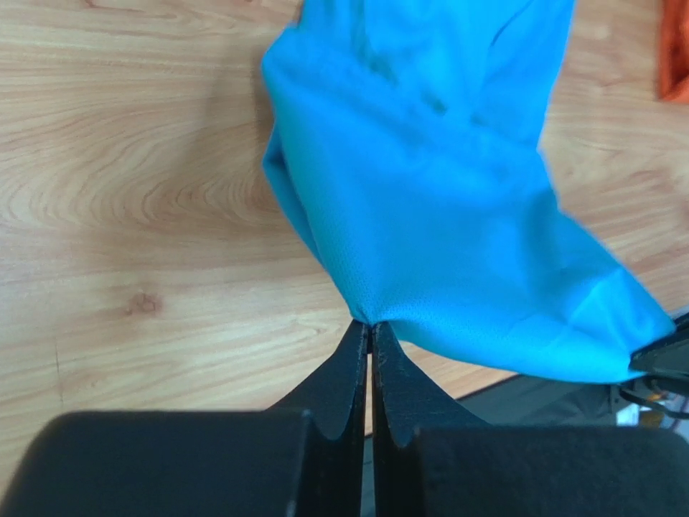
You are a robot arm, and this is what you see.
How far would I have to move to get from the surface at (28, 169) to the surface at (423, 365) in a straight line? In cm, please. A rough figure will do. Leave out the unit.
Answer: 26
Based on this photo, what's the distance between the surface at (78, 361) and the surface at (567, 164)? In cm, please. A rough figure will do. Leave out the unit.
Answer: 39
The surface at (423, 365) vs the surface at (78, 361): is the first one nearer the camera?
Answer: No.
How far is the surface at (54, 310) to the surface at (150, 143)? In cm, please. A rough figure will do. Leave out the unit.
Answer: 9
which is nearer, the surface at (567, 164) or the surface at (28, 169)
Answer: surface at (28, 169)
